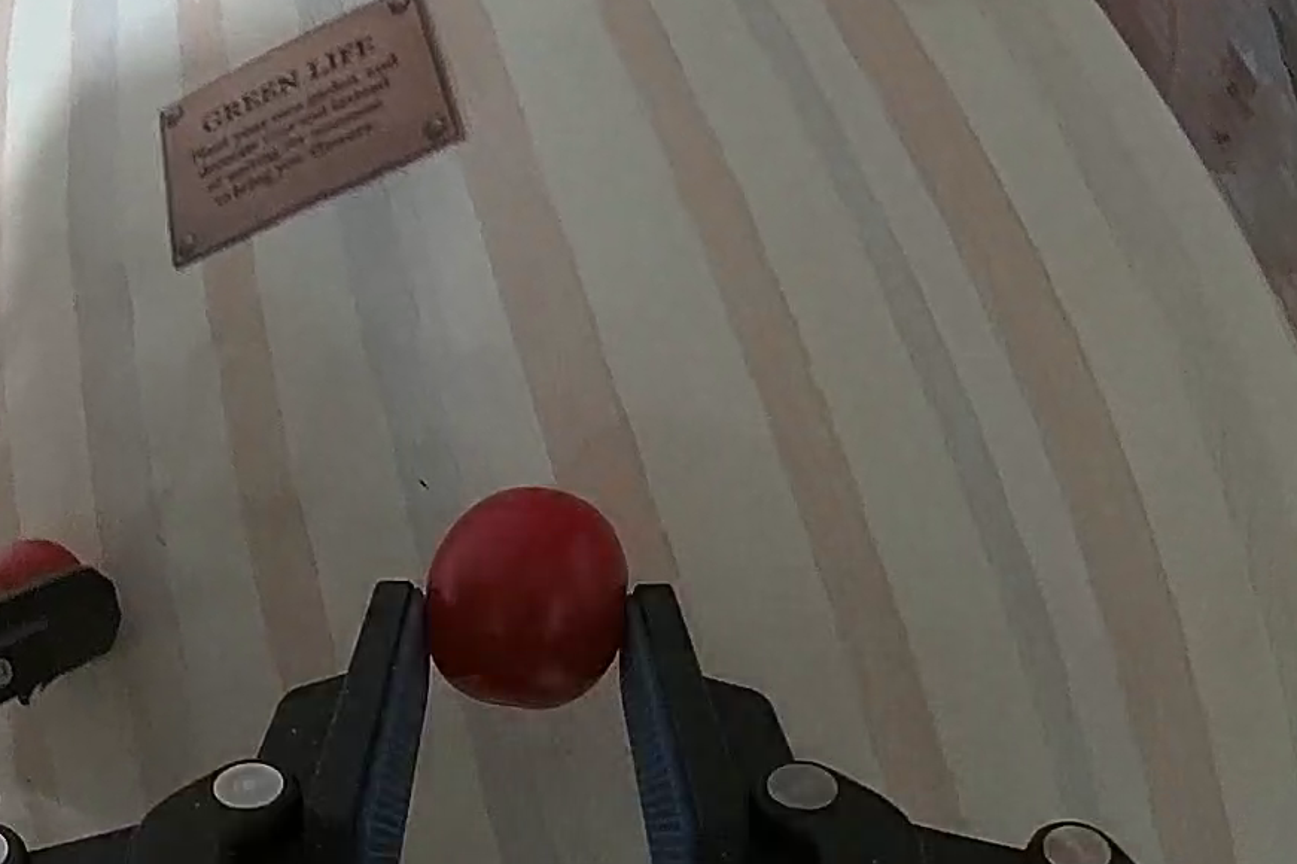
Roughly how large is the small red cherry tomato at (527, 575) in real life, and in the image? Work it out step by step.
Real size ≈ 2.9 cm
Opposite edges: (527, 487), (527, 706)
Size in the image = 706 - 487 = 219 px
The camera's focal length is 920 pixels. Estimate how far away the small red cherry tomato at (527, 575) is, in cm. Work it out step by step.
Distance = focal length * real size / size in the image = 920 * 2.9 / 219 = 12.2 cm
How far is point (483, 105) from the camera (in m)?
0.183
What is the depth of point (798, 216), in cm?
15.9
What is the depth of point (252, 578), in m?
0.171
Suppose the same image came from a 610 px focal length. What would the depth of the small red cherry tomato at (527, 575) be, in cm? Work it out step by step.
Distance = focal length * real size / size in the image = 610 * 2.9 / 219 = 8.1 cm
